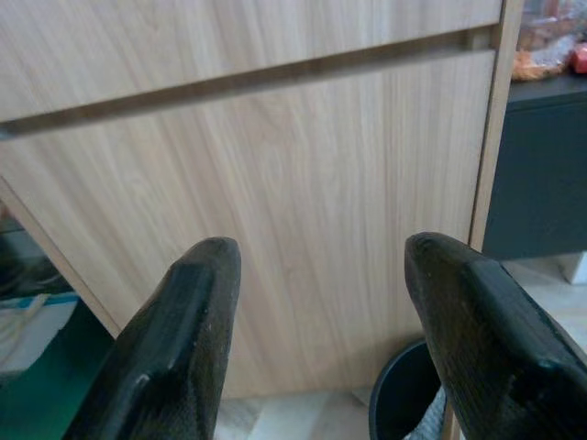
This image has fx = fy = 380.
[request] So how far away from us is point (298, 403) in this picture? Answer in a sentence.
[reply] Relative to the camera, point (298, 403) sits at a depth of 77.8 centimetres.
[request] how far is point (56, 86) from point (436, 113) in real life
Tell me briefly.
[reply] From point (436, 113) to point (56, 86) it is 37.3 centimetres.
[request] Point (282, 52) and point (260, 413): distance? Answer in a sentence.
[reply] In the real scene, point (282, 52) and point (260, 413) are separated by 71.4 centimetres, point to point.
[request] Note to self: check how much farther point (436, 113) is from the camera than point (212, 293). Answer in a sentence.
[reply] Along the optical axis, point (436, 113) lies beyond point (212, 293) by 30.6 centimetres.
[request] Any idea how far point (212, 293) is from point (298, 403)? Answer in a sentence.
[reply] The vector from point (212, 293) to point (298, 403) has a length of 80.4 centimetres.
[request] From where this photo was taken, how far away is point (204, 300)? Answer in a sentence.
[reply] Relative to the camera, point (204, 300) sits at a depth of 6.6 centimetres.
